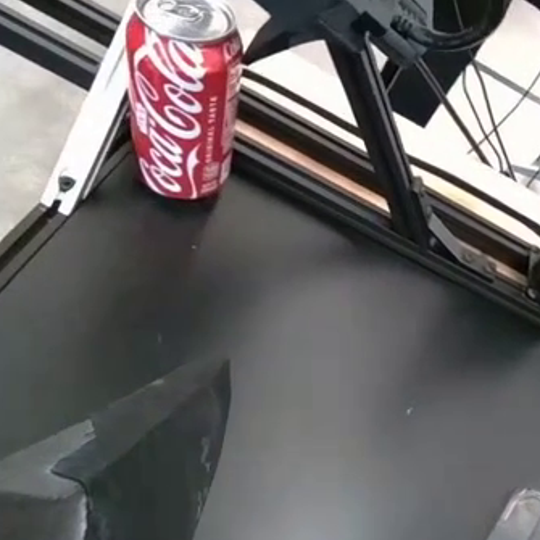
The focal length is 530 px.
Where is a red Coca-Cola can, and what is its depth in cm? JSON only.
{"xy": [182, 29], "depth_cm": 28.1}
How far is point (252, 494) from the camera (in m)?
0.293
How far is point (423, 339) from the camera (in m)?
0.401
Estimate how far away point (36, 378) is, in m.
0.280
